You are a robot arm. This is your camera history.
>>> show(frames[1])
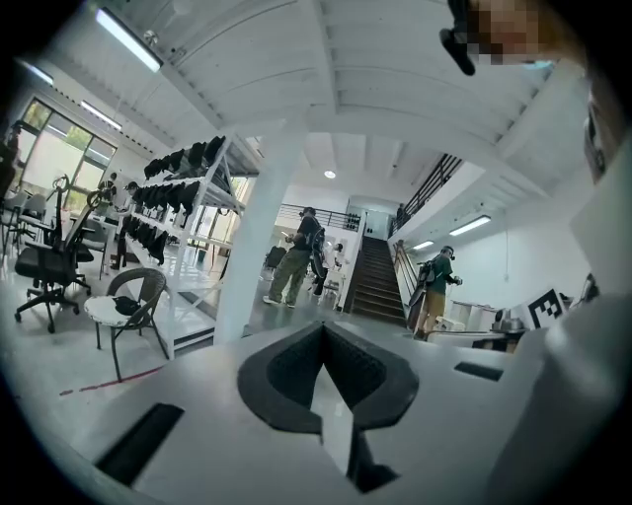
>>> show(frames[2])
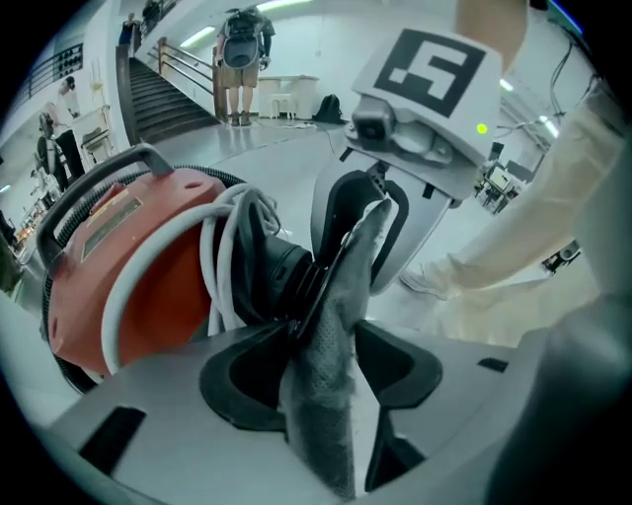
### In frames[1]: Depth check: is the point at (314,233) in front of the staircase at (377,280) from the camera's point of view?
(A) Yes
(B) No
A

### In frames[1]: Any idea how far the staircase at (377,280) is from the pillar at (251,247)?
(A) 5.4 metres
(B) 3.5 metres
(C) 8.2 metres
B

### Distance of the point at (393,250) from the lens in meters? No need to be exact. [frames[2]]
0.1 metres

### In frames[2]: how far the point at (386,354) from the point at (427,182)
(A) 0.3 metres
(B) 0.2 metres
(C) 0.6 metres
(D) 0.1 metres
D

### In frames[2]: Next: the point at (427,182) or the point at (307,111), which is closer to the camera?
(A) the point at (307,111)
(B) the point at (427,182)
B

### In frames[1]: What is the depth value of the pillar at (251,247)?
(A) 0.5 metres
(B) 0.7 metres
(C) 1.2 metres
C

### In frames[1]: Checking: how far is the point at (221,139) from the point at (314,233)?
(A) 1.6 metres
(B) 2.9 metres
A

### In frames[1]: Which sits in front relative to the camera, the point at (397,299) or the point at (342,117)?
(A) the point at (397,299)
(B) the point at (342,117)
B

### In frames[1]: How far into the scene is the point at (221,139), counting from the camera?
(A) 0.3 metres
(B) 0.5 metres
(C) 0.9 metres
C

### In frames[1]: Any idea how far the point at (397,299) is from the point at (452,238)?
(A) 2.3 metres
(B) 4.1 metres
A

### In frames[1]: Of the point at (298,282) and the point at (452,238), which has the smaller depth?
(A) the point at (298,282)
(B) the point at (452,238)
A

